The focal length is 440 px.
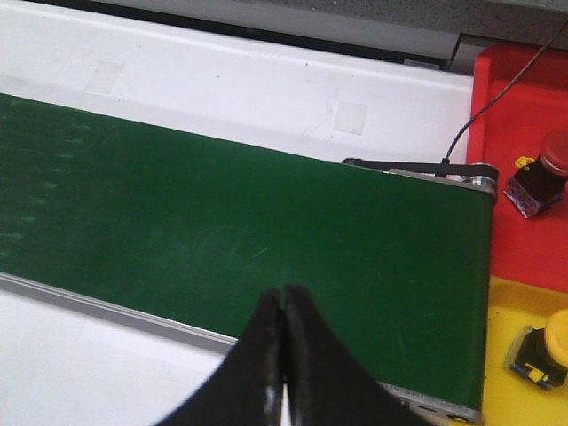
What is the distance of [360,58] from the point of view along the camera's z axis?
0.494m

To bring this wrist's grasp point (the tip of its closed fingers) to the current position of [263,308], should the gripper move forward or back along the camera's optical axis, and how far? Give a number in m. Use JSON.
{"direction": "back", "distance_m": 0.018}

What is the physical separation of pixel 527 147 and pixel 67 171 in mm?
412

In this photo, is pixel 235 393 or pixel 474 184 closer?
pixel 235 393

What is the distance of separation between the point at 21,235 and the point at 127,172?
3.35 inches

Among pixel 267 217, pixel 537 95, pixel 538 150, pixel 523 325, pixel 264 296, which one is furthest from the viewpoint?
pixel 537 95

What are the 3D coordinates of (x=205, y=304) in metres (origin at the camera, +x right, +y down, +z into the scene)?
(-0.049, 0.067, 0.287)

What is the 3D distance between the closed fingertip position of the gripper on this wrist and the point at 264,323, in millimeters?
26

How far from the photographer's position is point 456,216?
0.311m

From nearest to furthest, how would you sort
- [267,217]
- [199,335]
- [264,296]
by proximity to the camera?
[264,296] → [199,335] → [267,217]

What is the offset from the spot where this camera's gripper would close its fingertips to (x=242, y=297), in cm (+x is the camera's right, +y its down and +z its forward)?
(-2.8, 3.1, 17.2)

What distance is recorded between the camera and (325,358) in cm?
7.8

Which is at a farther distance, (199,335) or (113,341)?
(113,341)

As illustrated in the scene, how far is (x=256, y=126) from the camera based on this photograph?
44.8cm

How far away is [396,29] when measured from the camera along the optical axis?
18.16 inches

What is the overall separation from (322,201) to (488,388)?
0.181 metres

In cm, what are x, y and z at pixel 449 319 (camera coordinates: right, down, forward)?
(10.6, 7.3, 27.7)

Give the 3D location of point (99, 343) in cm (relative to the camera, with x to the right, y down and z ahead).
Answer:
(-14.2, 11.0, 34.6)

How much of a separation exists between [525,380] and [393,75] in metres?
0.314

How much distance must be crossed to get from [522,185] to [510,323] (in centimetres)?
11.4

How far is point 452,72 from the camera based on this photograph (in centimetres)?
47.7

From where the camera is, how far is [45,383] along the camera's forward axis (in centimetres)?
33.2

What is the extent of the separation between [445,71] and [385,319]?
12.40 inches

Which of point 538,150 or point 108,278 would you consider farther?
point 538,150

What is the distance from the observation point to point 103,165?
1.132 feet

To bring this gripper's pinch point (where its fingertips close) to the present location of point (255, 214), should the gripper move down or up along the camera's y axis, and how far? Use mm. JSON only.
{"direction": "up", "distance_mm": 24}

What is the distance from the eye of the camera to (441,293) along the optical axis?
0.285 metres
